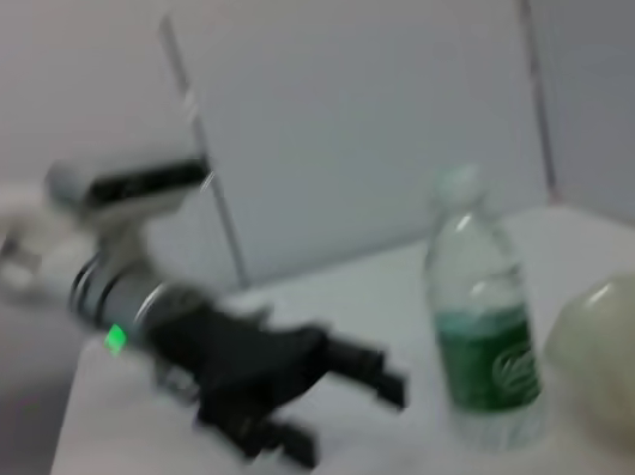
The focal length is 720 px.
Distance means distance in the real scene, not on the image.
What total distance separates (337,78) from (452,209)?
453mm

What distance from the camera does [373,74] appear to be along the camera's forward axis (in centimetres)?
83.5

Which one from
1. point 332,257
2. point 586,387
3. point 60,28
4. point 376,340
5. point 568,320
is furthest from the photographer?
point 332,257

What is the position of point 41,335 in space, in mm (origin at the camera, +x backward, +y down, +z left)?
(-824, 110, 306)

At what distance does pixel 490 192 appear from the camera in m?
0.896

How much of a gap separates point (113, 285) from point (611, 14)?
53.7 cm

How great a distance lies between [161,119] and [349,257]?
0.273m

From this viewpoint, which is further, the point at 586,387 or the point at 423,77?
the point at 423,77

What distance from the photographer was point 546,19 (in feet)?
2.630

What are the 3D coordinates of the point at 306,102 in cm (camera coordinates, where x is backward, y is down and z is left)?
(-83.0, -15.4, 1.3)

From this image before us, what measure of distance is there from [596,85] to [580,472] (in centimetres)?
47.6

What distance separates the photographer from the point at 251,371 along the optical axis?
1.232 ft

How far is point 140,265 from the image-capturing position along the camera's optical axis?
453 millimetres

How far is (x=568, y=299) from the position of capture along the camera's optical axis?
0.631 metres

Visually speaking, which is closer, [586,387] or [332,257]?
[586,387]

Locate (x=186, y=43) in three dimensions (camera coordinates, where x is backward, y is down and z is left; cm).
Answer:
(-79.3, -20.8, 14.0)

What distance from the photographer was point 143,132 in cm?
80.8

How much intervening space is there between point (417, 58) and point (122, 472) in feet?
1.812

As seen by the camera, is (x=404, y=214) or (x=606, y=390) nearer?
(x=606, y=390)

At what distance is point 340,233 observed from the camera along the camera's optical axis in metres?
0.877

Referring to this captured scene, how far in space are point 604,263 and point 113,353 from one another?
1.632ft

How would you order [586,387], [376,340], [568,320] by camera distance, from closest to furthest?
[586,387], [568,320], [376,340]

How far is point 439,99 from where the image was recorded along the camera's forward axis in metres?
0.856
